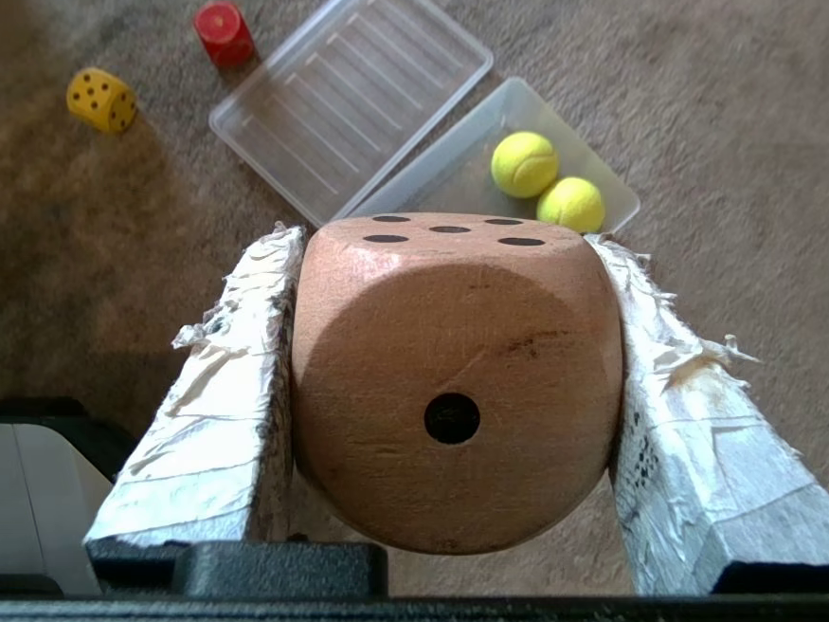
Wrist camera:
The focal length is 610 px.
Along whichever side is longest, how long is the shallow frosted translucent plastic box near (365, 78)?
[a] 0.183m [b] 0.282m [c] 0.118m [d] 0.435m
b
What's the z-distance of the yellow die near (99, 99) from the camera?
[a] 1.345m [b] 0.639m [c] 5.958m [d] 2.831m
b
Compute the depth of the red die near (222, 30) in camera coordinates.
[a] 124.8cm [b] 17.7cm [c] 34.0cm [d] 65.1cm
d
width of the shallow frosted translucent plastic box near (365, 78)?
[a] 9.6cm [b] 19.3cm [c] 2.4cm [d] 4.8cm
b
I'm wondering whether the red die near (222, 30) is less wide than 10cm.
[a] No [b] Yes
b
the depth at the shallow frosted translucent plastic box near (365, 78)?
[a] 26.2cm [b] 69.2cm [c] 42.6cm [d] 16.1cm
b
